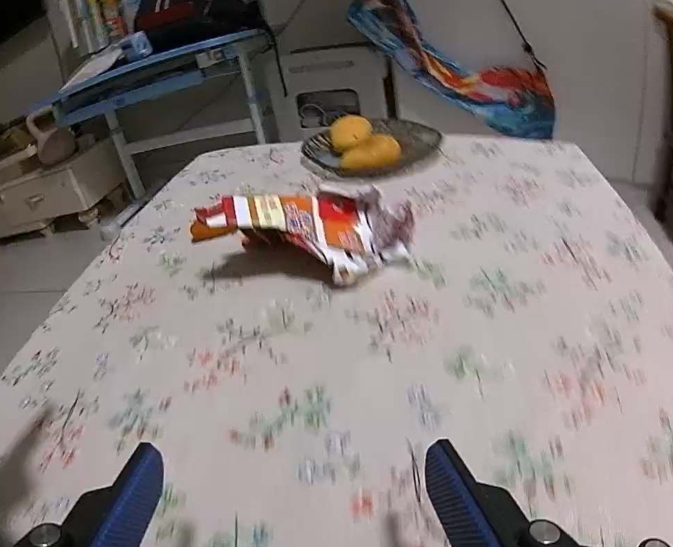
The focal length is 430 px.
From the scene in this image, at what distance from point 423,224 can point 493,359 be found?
0.146m

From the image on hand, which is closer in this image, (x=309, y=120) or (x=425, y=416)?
(x=425, y=416)

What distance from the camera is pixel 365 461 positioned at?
16.9 cm

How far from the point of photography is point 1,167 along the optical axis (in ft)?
4.615

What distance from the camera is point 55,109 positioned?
1.120m

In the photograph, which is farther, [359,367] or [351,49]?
[351,49]

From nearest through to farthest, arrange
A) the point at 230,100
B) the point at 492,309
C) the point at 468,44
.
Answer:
the point at 492,309 < the point at 468,44 < the point at 230,100

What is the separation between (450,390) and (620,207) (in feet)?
0.885

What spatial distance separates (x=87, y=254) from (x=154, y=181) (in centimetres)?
48.8

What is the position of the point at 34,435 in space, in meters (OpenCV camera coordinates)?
(-0.179, 0.090, 0.192)

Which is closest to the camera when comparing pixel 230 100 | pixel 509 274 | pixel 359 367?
pixel 359 367

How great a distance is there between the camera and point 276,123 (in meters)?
1.347

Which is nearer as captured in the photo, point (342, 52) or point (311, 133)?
point (342, 52)

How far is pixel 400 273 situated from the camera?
0.919 ft

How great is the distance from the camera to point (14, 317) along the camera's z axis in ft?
3.660

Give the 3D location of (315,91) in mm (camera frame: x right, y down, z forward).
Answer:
(-52, -556, 1213)

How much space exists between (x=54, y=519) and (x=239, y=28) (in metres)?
1.164

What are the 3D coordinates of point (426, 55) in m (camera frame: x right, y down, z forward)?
(0.256, -0.607, 1.049)

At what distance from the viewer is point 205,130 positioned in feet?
4.554

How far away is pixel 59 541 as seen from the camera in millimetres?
55

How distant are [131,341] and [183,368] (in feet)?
0.177

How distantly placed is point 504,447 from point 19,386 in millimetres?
300

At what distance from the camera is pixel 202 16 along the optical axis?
0.914 meters
